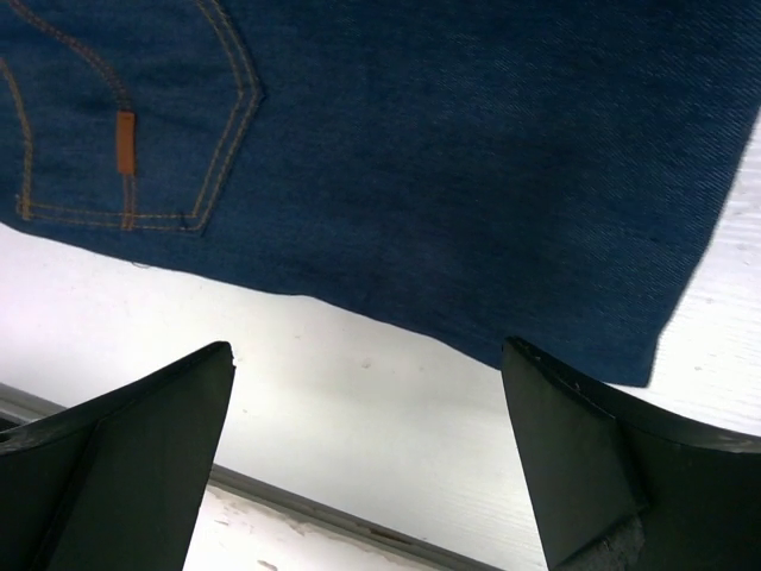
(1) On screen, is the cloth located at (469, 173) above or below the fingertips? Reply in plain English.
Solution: The cloth located at (469, 173) appears above the fingertips in the shot.
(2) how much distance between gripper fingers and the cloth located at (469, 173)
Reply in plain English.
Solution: The straight-line distance between the gripper tips and the cloth is 77 millimetres.
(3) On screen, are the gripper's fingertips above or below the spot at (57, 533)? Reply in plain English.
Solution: In the picture, the gripper's fingertips are above the spot at (57, 533).
